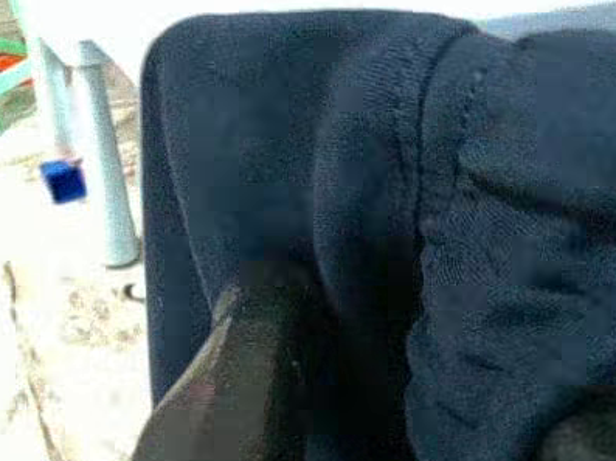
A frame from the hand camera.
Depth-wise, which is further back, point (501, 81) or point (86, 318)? point (86, 318)
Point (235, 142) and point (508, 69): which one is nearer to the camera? point (508, 69)
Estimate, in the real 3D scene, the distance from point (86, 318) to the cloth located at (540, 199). approx. 45.4 inches
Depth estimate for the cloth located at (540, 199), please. approx. 2.4 inches
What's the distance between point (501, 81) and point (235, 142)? approx. 1.8 inches
